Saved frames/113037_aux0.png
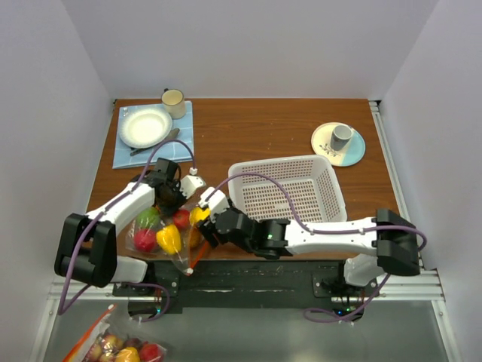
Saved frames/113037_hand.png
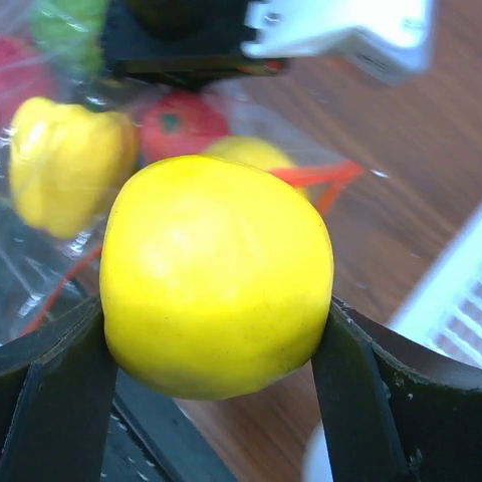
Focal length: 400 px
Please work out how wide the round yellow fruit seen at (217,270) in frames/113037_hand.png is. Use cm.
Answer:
6.7
